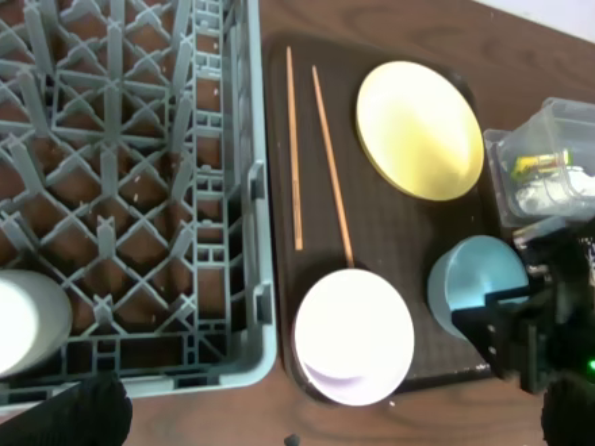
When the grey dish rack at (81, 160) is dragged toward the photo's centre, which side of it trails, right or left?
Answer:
left
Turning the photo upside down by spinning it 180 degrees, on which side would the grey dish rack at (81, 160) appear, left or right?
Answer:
right
